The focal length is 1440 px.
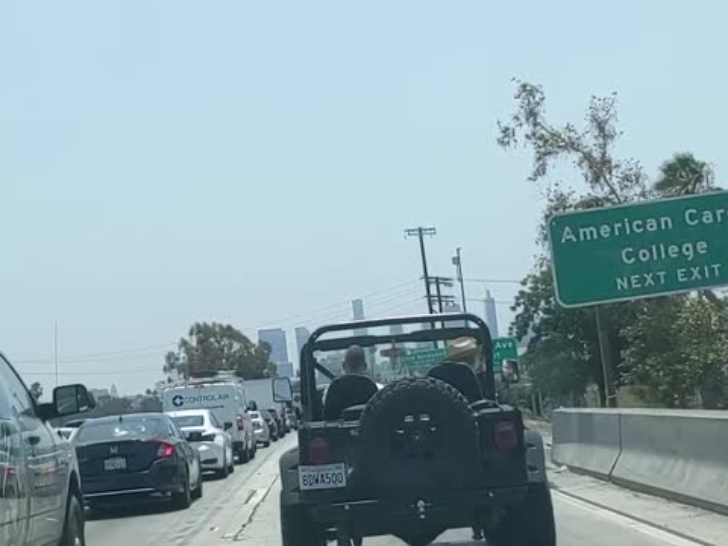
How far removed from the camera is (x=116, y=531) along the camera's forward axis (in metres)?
18.7

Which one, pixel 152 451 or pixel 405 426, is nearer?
pixel 405 426

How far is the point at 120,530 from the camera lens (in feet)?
61.9

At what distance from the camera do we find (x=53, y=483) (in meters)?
10.7

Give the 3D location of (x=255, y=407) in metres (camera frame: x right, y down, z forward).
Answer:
(-4.27, 5.28, 56.81)

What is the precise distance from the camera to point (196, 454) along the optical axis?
23871mm

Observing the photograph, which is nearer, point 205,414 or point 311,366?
point 311,366

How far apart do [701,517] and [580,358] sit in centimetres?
3630

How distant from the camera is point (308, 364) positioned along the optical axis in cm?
1300

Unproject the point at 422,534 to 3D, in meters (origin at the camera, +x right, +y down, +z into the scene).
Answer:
(0.46, 2.07, 11.43)

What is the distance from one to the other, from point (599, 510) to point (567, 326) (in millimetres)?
34694

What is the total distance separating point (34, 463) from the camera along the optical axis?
996 centimetres

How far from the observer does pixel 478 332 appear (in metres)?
13.2

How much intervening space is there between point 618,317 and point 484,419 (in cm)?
3752

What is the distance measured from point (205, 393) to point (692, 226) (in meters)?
23.0

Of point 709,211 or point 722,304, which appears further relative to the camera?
point 722,304

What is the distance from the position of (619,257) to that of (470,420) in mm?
13017

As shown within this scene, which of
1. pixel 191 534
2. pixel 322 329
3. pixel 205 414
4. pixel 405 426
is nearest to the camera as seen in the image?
pixel 405 426

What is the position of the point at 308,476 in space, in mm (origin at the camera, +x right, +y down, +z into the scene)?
(-420, 1548, 10958)

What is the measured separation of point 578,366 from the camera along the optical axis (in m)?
51.0

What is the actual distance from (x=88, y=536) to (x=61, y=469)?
7.34 metres

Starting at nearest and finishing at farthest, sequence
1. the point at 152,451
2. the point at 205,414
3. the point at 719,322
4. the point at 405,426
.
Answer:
1. the point at 405,426
2. the point at 152,451
3. the point at 205,414
4. the point at 719,322

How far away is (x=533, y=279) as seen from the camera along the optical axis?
5339 centimetres
